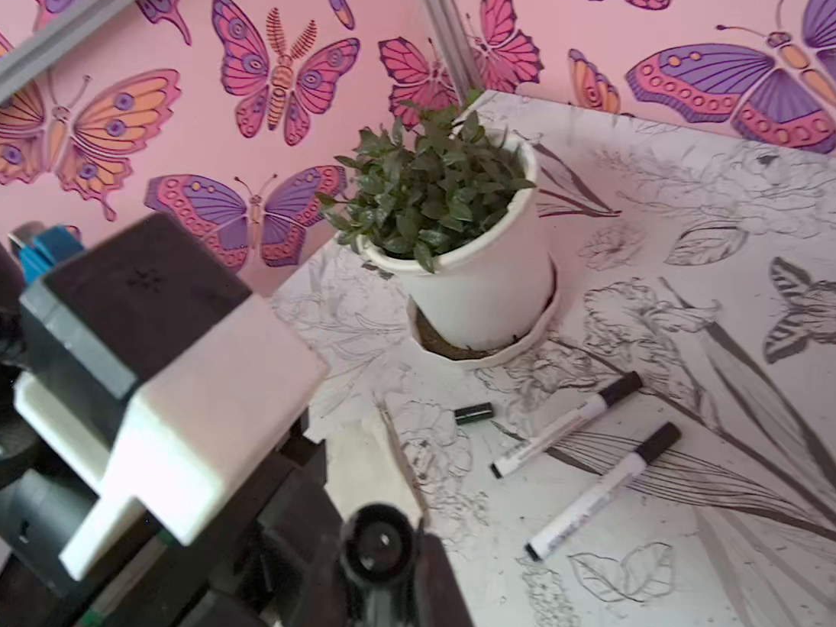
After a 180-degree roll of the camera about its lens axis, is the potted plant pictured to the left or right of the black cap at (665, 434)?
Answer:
Right
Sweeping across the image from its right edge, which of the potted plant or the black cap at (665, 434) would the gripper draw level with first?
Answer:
The black cap
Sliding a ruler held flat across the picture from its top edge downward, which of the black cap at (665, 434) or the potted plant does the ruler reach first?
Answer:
The potted plant
